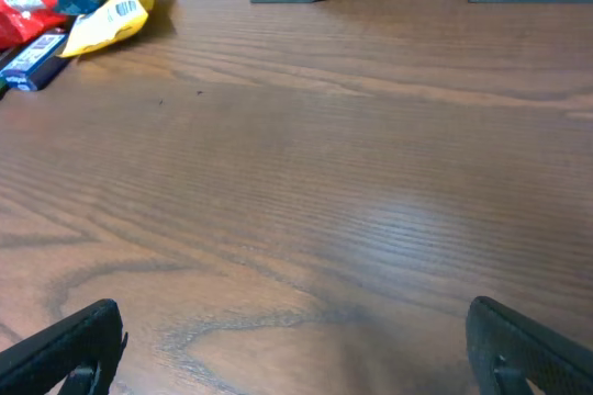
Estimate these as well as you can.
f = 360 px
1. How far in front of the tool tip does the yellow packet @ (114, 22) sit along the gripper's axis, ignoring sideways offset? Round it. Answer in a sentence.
The axial distance from the jaws to the yellow packet @ (114, 22) is 34 centimeters.
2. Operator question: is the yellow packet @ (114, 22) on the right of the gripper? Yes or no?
no
